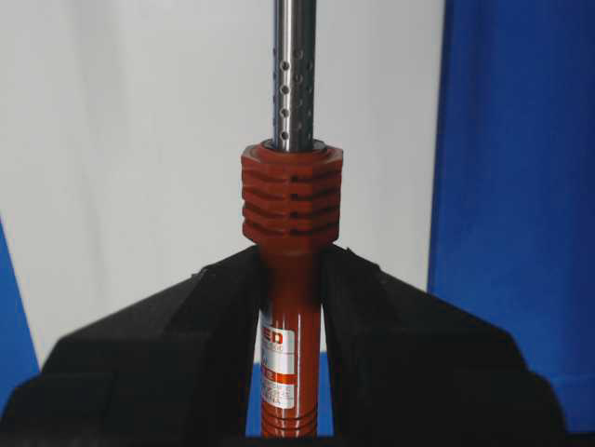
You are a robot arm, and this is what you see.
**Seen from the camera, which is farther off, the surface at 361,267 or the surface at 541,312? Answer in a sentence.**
It's the surface at 541,312.

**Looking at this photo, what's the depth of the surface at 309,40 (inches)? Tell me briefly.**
About 5.4 inches.

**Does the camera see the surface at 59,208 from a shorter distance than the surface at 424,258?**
yes

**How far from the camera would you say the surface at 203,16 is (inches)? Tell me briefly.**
About 11.1 inches from the camera.

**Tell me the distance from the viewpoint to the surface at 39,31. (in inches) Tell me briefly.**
Maybe 10.7 inches.

